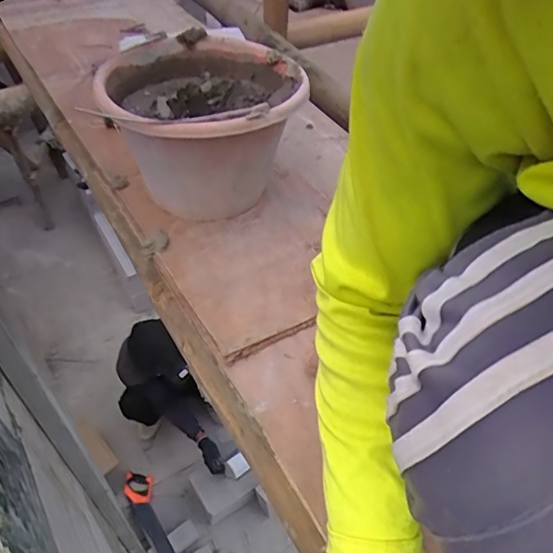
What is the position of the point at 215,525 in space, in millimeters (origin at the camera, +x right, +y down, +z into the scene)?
(-262, 1073, 2192)

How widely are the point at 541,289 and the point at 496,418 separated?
0.044 meters

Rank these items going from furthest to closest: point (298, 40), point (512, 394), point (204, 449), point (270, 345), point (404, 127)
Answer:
point (204, 449)
point (298, 40)
point (270, 345)
point (404, 127)
point (512, 394)

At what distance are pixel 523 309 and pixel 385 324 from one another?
0.578 ft

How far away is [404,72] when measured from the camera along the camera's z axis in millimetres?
207

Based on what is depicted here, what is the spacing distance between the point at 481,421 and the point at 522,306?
39 millimetres

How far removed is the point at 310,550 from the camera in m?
0.447

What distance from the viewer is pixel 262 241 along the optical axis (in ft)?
2.096

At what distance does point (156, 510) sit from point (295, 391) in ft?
6.616

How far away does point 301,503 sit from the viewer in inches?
17.64

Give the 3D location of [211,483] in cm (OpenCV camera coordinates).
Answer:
(-26.9, 85.1, 208.8)

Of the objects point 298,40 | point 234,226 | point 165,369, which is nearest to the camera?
point 234,226

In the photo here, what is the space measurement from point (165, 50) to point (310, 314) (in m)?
0.372

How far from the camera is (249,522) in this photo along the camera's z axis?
2209 millimetres

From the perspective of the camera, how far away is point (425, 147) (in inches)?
9.00

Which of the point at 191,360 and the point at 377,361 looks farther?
the point at 191,360

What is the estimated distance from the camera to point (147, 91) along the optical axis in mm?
635

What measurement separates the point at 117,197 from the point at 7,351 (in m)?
0.371

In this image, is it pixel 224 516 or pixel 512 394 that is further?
pixel 224 516

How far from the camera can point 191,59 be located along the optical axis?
0.653 meters

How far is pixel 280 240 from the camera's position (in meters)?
0.651

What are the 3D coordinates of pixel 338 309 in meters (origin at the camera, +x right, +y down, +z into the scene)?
(0.041, 0.022, 0.337)

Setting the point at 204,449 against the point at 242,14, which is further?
the point at 204,449
